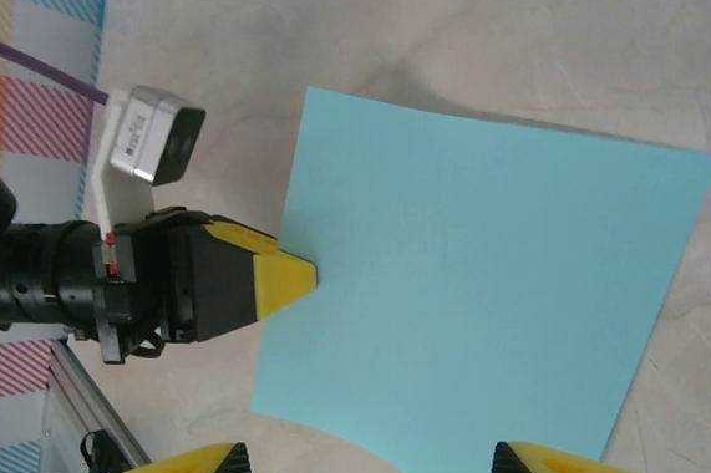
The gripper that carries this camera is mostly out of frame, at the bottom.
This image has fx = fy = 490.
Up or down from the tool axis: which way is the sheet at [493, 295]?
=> Down
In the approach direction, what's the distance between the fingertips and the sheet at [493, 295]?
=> About 5.6 in
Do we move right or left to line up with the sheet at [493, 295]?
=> Right
